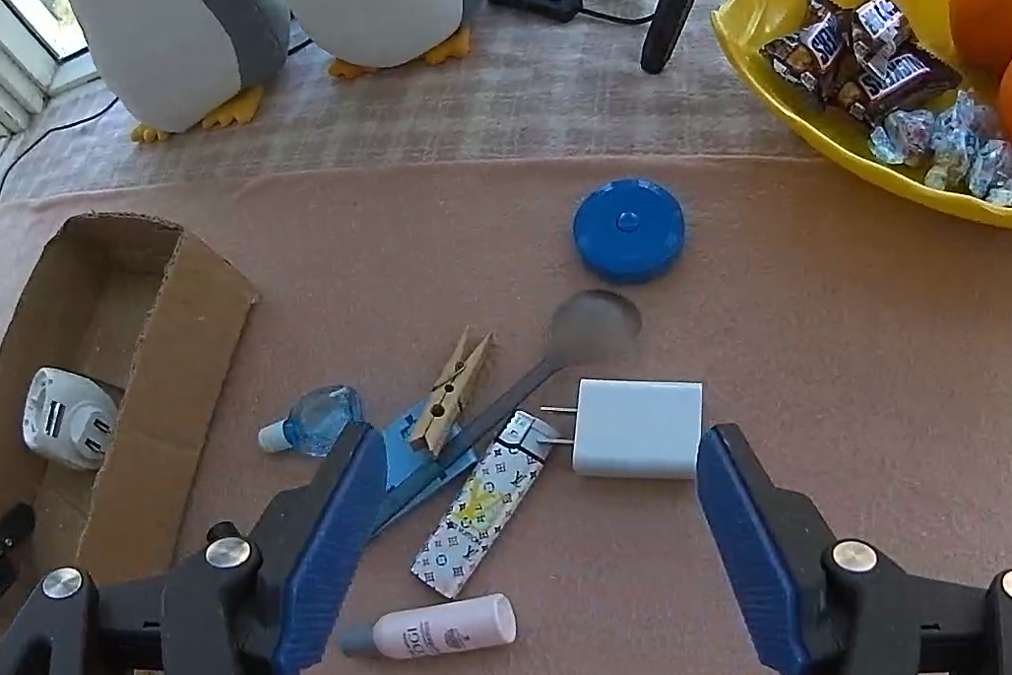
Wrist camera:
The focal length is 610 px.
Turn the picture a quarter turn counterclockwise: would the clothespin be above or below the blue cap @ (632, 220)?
Below.

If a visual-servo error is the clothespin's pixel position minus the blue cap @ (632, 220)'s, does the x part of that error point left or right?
Left.

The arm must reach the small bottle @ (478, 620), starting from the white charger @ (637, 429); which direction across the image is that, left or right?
Left.

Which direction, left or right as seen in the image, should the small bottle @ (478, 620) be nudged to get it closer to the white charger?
Right.

